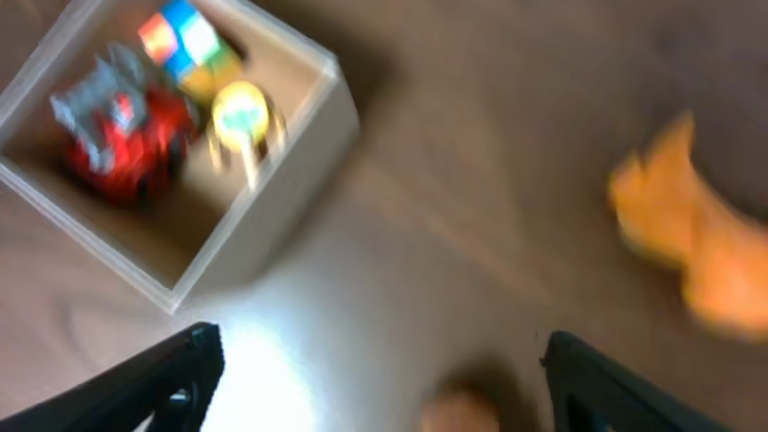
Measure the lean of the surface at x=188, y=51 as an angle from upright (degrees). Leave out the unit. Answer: 78
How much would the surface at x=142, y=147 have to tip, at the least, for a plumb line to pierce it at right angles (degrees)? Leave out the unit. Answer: 66
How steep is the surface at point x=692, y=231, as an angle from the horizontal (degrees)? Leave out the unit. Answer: 19
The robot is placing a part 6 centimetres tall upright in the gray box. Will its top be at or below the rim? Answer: Yes
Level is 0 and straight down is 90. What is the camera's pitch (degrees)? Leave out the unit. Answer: 82
